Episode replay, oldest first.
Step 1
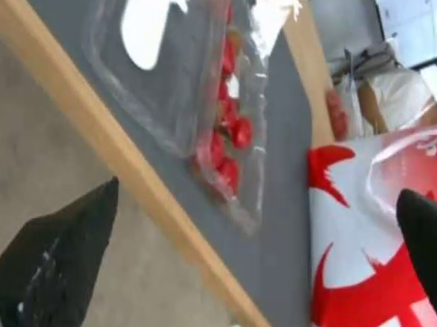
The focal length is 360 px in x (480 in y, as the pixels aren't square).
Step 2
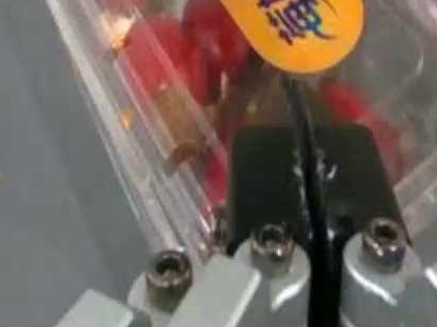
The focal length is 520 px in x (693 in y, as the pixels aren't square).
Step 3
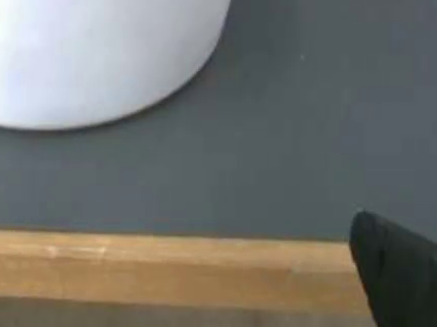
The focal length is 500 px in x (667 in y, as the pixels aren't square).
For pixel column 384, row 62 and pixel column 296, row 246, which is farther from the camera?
Pixel column 384, row 62.
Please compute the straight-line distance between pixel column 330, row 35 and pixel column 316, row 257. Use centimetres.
They're about 12.8 centimeters apart.
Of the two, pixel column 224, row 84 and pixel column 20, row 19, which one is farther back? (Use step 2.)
Pixel column 20, row 19, by depth.
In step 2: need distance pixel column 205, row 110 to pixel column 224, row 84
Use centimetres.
Roughly 0.8 centimeters in a straight line.
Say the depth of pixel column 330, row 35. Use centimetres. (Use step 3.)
Somewhere near 29.8 centimeters.
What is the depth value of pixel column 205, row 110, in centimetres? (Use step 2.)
Roughly 14.7 centimeters.
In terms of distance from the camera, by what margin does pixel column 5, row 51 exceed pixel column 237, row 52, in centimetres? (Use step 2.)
Approximately 3.5 centimeters.
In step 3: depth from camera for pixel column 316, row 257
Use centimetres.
I'd estimate 20.2 centimeters.
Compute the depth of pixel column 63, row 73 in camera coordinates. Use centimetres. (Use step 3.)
19.0 centimeters, roughly.
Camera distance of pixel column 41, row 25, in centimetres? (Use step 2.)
Looks like 18.9 centimeters.
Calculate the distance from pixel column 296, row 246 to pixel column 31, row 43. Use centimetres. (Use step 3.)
roughly 11.7 centimeters
